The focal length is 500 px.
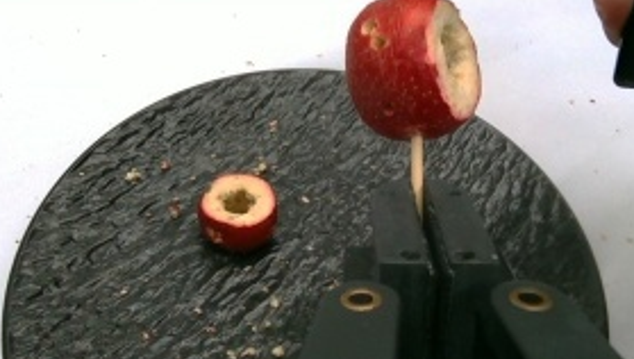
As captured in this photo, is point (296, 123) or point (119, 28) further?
point (119, 28)

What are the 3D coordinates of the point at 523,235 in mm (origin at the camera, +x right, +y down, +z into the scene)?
(87, 23, 198)

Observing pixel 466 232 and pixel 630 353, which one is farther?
pixel 630 353

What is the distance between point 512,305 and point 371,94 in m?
0.043

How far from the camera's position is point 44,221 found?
0.599 ft

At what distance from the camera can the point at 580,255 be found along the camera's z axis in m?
0.186

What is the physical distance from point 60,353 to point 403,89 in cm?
13.5

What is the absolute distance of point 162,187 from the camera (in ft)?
0.677

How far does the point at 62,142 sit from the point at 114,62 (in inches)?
2.47

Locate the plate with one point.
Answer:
(98,296)

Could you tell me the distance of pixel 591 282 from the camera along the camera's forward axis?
178 millimetres

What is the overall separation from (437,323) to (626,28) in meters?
0.132

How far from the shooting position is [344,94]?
0.814ft

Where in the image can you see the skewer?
(414, 164)

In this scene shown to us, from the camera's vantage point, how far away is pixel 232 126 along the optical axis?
23.2 centimetres

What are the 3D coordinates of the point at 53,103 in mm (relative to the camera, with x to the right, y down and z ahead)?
(-128, -37, 257)

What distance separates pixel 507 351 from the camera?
6.2 cm

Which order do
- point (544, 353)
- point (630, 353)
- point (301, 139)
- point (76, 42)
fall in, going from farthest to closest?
point (76, 42) → point (301, 139) → point (630, 353) → point (544, 353)

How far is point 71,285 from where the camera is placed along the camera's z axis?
0.561ft
